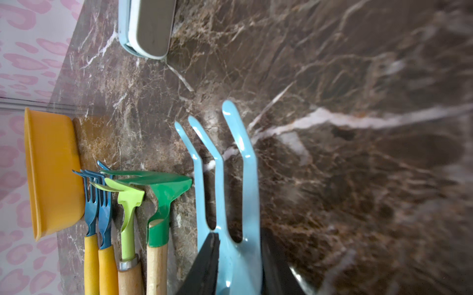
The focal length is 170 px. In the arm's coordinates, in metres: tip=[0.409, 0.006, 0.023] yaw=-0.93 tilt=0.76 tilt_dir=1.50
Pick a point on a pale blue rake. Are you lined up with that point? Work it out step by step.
Pale blue rake: at (240, 262)
Where the gripper would land if lowered straight down: (243, 243)
Offset right in the picture ≈ 0.000 m
Offset up in the picture ≈ -0.008 m
Picture right, in the arm's axes = (cos(yaw), sin(yaw)) = (cos(-0.93), sin(-0.93)) = (0.598, -0.802)
Picture up, in the arm's axes = (-sin(yaw), cos(yaw)) = (0.802, 0.598)
Move = offset right · picture right + offset up · picture up = 0.000 · (0.598, -0.802) + (-0.008) · (0.802, 0.598) = (-0.006, -0.005) m
New position = tip + move = (0.409, 0.006) + (-0.006, -0.005) = (0.403, 0.001) m
Distance to move = √((-0.006)² + (-0.005)²) = 0.008 m
Lined up (within 0.02 m)? 0.008 < 0.02, so yes
